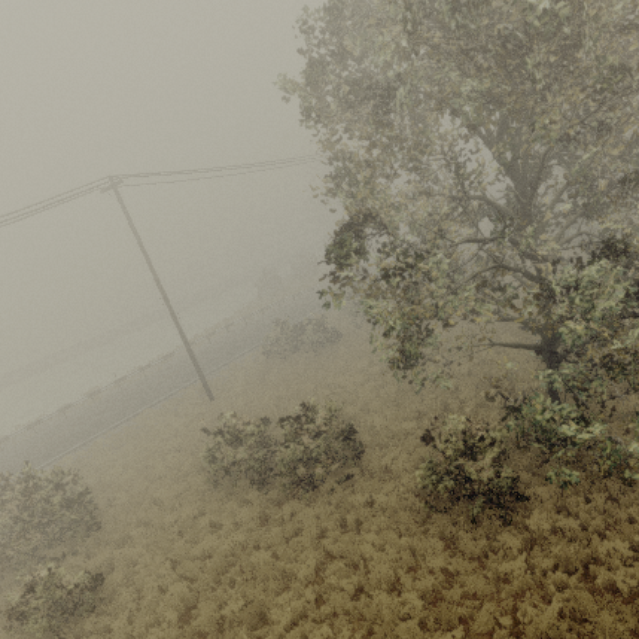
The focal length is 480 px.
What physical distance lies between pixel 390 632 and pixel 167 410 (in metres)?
20.8

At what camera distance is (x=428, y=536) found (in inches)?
459

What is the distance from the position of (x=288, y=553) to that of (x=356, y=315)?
755 inches

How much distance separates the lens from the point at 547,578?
9.15m

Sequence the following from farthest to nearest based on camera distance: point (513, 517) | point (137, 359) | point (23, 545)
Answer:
point (137, 359)
point (23, 545)
point (513, 517)

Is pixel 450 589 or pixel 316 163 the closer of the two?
pixel 450 589

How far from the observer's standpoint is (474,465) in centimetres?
1074

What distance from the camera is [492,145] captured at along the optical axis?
1254cm

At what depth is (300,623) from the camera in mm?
10453

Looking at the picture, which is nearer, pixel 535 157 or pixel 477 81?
pixel 477 81

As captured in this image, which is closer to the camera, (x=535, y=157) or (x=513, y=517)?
(x=513, y=517)

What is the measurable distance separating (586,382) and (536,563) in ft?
14.8

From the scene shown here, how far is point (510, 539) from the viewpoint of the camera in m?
9.87

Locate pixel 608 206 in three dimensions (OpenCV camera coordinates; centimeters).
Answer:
(837, -321, 1341)

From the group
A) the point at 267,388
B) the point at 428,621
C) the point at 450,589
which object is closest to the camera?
the point at 428,621

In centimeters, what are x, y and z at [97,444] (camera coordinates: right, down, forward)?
(-1149, 673, 2570)

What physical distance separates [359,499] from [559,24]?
467 inches

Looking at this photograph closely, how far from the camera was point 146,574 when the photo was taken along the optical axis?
1405 centimetres

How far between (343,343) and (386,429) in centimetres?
1263

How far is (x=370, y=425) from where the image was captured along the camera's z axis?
18.2m

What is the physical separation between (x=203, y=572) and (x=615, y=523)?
37.0ft

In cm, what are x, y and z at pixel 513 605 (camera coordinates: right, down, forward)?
(406, 601, 901)
